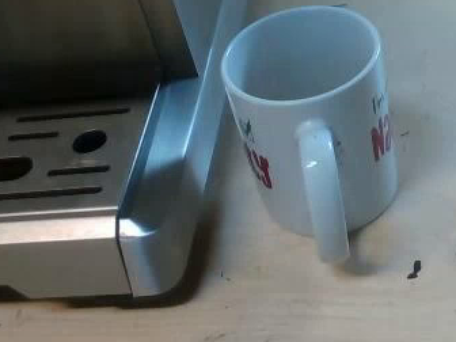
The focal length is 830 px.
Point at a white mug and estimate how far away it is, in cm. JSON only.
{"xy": [314, 136], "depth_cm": 38.9}
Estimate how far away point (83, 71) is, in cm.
48.4
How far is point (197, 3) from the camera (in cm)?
49.4
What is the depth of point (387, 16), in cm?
59.3
